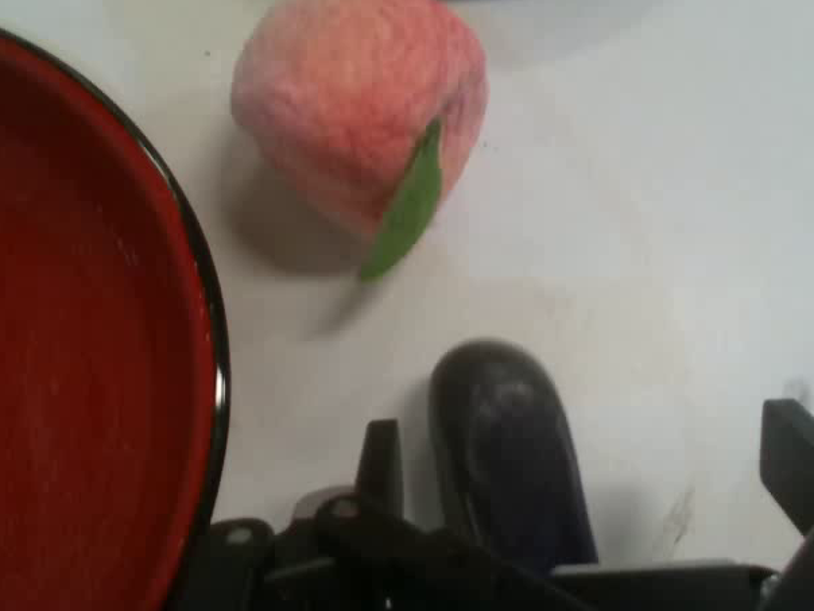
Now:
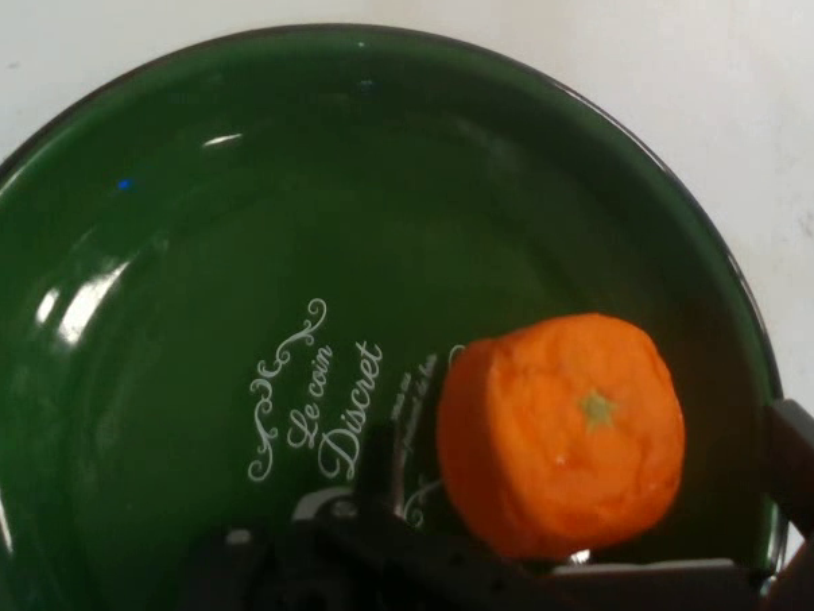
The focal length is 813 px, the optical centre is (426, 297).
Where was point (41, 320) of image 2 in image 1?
out of view
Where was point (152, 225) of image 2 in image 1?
out of view
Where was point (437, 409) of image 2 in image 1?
out of view
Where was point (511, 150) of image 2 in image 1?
out of view
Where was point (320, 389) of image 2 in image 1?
out of view
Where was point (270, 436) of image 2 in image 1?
out of view
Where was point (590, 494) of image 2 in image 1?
out of view
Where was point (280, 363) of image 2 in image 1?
out of view
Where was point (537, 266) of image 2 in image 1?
out of view
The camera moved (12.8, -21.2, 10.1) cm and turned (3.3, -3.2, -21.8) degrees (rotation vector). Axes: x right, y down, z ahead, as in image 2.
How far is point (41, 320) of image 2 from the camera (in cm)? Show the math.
In image 1: out of view, so can't triangulate
Depth ≈ 22.4 cm
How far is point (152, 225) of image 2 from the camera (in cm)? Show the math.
In image 1: out of view, so can't triangulate
Depth ≈ 23.9 cm
